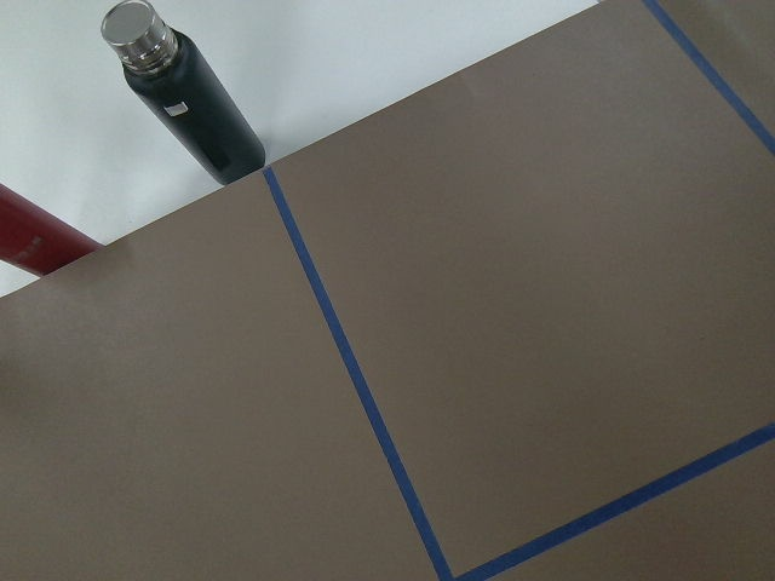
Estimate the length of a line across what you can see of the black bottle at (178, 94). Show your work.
Physical size: about 6.4 cm
Endpoints: (156, 114), (209, 68)
Apparent size = sqrt((209 - 156)^2 + (114 - 68)^2) = 70 px
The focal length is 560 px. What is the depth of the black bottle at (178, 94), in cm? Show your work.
Distance from the camera = focal length * physical size / apparent size = 560 * 6.4 / 70 = 51.2 cm
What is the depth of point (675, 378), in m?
0.433
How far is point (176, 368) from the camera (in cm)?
50.0
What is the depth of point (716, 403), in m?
0.423
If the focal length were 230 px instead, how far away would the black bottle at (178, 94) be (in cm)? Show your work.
Distance from the camera = focal length * physical size / apparent size = 230 * 6.4 / 70 = 21.0 cm
